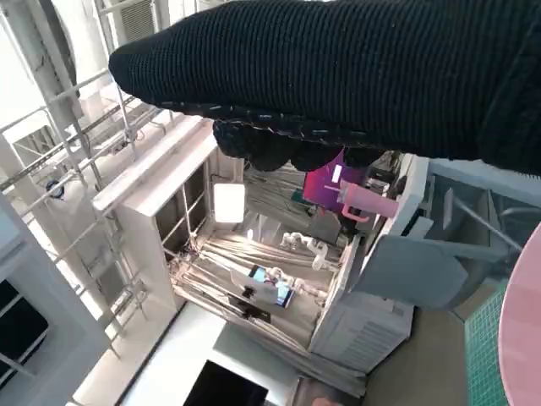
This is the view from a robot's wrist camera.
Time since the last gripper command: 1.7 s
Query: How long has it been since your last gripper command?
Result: It has been 1.7 seconds since my last gripper command.
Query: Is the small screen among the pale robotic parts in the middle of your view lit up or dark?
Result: The small screen is lit up.
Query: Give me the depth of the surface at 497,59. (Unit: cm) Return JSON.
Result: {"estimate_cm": 5.3}
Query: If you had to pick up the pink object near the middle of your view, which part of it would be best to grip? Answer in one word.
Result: Handle
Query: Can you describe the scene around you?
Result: I'm looking at a cluttered indoor workspace, seen at a tilt, with white cabinets or machines, metal railings and pale robotic parts. A black, ribbed, finger-like shape fills the top of my view. There is also a pink handled object near the middle and part of a large pink object at the right edge.
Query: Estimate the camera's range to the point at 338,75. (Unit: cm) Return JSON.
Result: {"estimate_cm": 6.5}
